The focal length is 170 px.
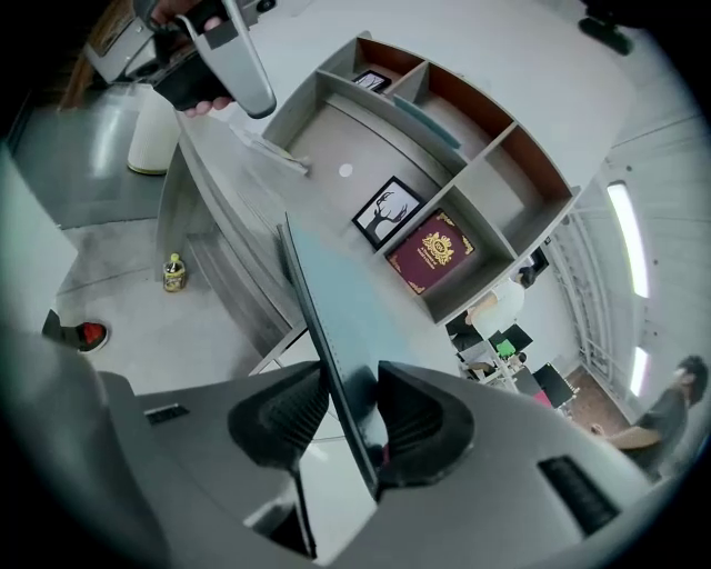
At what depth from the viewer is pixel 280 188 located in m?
0.284

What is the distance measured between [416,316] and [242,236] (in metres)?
0.339

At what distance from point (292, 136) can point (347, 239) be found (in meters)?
0.594

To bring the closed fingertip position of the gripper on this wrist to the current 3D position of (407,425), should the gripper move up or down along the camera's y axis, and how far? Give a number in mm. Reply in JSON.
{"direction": "down", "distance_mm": 22}

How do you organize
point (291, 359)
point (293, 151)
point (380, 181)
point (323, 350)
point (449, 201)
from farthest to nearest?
1. point (293, 151)
2. point (380, 181)
3. point (449, 201)
4. point (291, 359)
5. point (323, 350)

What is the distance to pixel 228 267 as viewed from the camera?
0.569 m

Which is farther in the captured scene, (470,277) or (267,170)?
(470,277)

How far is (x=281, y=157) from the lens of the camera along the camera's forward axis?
1.431ft

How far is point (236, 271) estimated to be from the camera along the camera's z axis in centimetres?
56.4

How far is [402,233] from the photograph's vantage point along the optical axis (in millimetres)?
406

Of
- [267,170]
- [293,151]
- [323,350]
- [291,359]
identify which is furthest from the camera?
[293,151]

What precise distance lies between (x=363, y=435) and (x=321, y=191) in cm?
63.7

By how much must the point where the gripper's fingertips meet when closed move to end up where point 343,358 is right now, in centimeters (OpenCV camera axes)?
(-0.1, -0.1, 0.2)

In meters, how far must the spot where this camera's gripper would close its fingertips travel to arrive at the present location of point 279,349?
0.180

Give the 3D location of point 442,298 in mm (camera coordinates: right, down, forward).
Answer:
(277, 52, 500)

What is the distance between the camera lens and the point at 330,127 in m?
0.497

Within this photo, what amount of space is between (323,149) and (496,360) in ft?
10.598

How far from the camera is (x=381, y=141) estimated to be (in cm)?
46.3

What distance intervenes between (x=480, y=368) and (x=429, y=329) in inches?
137.01

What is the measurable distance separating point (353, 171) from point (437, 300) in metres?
0.521

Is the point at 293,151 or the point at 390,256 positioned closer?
the point at 390,256

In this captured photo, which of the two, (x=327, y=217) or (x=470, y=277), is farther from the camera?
(x=470, y=277)

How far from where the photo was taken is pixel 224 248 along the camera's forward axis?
23.51 inches

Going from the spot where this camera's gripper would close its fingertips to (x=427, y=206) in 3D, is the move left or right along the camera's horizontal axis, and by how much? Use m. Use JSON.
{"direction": "right", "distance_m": 0.179}

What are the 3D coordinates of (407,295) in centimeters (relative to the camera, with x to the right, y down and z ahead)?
(12.9, 3.3, 41.2)

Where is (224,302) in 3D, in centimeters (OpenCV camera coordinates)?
(-48.1, 7.6, 52.5)

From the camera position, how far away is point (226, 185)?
0.530 feet
